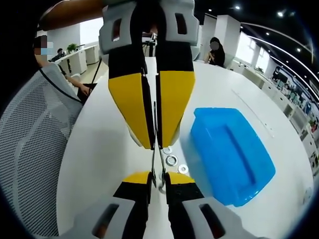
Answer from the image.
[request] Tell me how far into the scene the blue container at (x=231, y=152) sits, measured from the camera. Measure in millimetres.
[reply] 180
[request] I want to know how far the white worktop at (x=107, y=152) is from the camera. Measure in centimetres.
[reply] 16.4
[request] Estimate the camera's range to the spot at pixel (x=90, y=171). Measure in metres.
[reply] 0.132
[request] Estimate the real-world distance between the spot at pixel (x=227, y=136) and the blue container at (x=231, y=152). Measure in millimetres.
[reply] 40
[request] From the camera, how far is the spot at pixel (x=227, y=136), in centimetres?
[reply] 20.9
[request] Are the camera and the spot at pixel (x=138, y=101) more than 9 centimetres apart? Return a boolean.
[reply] False
